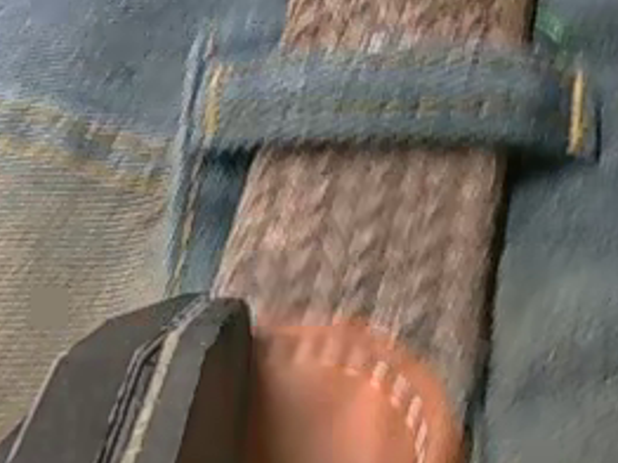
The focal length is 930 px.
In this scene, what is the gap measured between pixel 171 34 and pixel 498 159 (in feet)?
0.188

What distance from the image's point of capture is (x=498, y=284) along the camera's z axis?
10.7cm

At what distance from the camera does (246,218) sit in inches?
4.44

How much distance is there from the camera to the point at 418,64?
11.4cm

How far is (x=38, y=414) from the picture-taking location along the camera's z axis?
0.069 meters

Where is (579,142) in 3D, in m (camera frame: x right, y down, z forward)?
(0.033, -0.011, 0.113)

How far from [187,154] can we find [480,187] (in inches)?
1.57

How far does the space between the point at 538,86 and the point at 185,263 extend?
0.049 metres

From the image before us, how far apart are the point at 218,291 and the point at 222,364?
30 mm

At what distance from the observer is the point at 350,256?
4.21 inches

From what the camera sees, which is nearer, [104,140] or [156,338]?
[156,338]

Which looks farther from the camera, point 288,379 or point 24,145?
point 24,145

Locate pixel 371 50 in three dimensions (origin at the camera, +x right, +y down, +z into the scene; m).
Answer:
(0.008, -0.022, 0.117)

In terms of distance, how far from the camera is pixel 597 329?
0.333ft

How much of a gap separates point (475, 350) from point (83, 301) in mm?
50

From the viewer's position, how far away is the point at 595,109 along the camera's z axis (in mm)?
115

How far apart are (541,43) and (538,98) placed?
1.4 cm

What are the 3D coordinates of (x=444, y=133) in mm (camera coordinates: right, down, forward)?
(16, -12, 110)

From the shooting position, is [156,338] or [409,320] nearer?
[156,338]

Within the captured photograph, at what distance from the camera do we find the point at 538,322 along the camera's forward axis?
0.104 metres

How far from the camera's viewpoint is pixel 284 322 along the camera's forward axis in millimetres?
104
